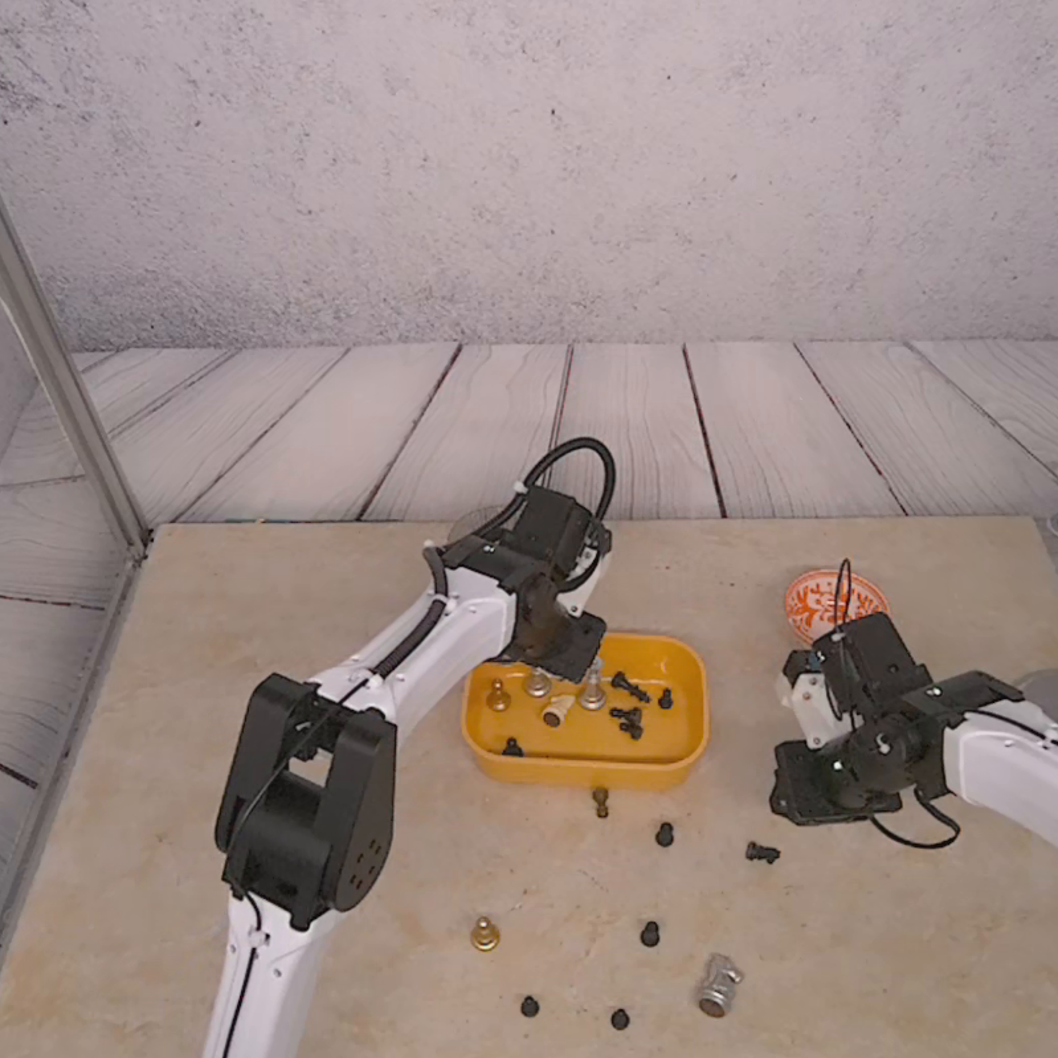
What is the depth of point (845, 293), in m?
1.03
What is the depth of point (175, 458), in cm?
119.4
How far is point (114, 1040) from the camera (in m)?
0.85
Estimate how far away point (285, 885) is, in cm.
60.2
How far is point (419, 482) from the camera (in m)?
1.22
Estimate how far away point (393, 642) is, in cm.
65.8
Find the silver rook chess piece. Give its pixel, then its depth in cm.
(721, 977), 86.9 cm
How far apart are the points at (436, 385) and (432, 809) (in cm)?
46.9
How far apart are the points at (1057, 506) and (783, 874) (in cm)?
64.1
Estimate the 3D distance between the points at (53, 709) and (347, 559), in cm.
36.8
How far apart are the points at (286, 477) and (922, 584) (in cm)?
76.9
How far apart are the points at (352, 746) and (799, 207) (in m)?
0.70
